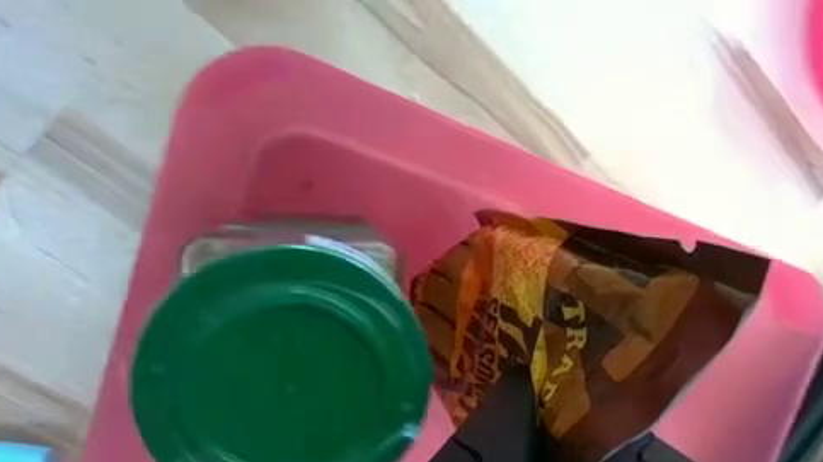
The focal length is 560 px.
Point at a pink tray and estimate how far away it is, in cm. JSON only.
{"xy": [224, 120], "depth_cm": 17.1}
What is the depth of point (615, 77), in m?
0.205
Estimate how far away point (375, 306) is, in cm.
9.0
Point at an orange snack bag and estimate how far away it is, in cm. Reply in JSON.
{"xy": [547, 333], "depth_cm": 9.9}
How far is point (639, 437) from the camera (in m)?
0.075
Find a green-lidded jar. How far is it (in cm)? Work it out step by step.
Pixel: (280, 375)
Edge pixels: (130, 375), (430, 375)
Size in pixels = 430 - 130 = 300 px
True size ~ 4.4 cm
Depth = focal length * true size / size in pixels = 560 * 4.4 / 300 = 8.2 cm
